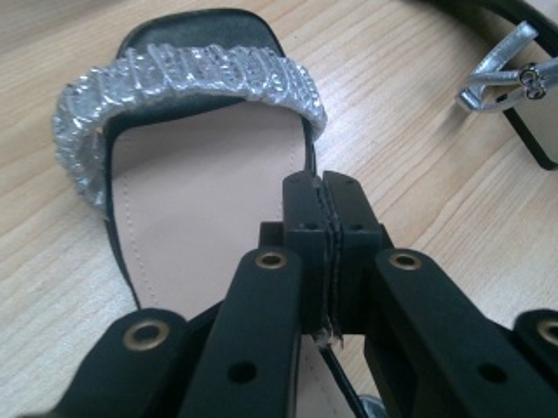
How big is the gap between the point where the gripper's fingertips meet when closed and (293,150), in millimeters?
44

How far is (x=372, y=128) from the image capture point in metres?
0.19

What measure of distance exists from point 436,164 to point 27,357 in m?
0.19

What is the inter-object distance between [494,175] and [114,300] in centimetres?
18.5

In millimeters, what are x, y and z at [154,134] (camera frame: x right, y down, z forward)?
(-46, -27, 141)

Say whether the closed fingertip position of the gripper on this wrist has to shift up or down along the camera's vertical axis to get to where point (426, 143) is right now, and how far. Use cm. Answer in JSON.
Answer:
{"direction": "up", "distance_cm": 2.9}

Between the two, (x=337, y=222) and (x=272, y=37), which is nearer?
(x=337, y=222)

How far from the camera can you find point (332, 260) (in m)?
0.09

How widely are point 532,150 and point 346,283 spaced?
0.559 feet

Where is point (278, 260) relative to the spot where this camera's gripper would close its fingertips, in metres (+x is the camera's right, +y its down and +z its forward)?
(-0.009, 0.016, -0.027)

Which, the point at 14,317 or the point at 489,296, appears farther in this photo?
the point at 489,296

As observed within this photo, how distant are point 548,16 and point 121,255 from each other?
21.4 centimetres

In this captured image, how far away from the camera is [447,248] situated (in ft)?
0.56

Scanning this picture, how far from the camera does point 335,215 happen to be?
0.306 ft

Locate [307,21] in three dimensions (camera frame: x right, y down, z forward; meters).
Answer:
(0.016, -0.102, 0.205)

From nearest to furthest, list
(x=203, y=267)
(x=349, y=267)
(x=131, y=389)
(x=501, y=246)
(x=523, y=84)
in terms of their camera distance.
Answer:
(x=131, y=389) → (x=349, y=267) → (x=203, y=267) → (x=523, y=84) → (x=501, y=246)

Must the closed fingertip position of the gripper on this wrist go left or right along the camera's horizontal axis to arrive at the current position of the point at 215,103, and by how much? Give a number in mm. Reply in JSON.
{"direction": "left", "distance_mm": 33}

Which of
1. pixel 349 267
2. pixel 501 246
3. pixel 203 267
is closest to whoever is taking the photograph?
pixel 349 267

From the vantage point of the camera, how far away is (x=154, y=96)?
0.12 meters

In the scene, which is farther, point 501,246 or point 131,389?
point 501,246

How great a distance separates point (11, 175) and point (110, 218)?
5.0 cm

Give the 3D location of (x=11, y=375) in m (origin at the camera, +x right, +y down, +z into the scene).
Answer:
(-0.089, 0.056, 0.128)

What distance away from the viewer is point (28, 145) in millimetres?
157

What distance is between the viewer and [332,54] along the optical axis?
200 millimetres

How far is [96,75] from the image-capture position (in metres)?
0.12

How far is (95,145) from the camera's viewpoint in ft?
0.43

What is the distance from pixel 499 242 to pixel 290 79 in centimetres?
12.6
